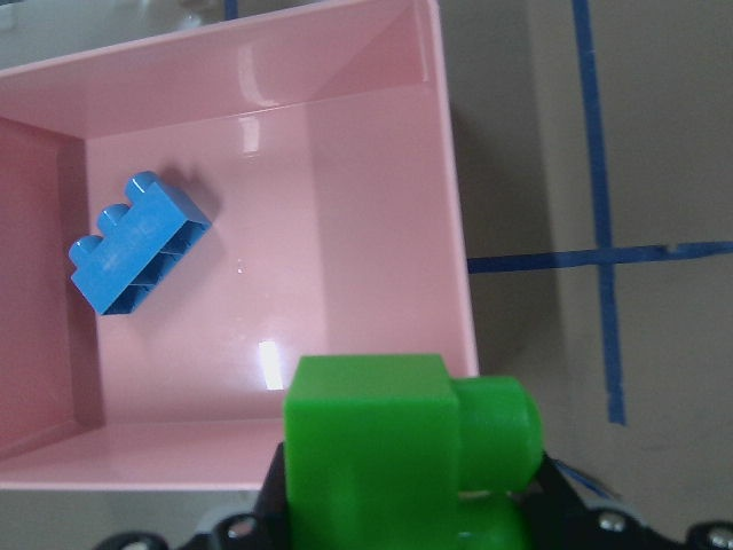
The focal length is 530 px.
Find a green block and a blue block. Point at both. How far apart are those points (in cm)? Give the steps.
Green block: at (383, 453), depth ≈ 12.4 cm
Blue block: at (149, 234), depth ≈ 36.2 cm
Difference in the image plane ≈ 16.7 cm
Depth difference = 36.2 - 12.4 = 23.8 cm
Distance = √(difference in the image plane² + depth difference²) = √(16.7² + 23.8²) = 29.1 cm
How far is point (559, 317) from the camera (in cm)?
34.1
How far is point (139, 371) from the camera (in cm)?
40.2
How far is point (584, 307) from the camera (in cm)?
33.8
